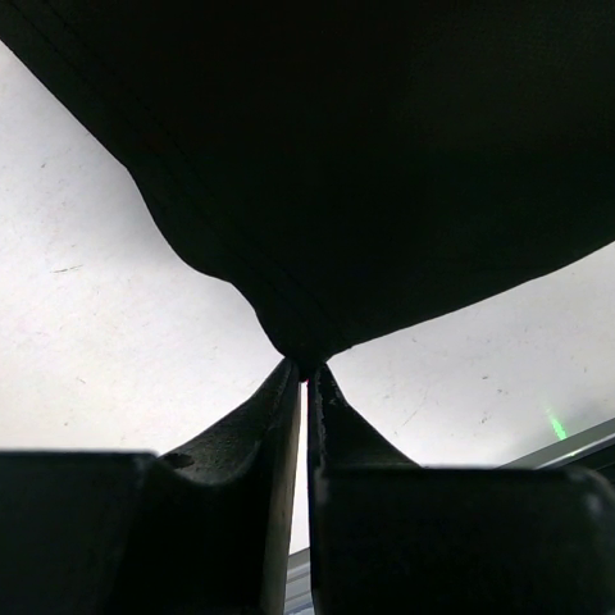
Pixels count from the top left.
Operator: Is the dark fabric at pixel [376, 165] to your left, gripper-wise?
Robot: no
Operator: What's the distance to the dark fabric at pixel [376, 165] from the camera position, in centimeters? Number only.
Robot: 15.5
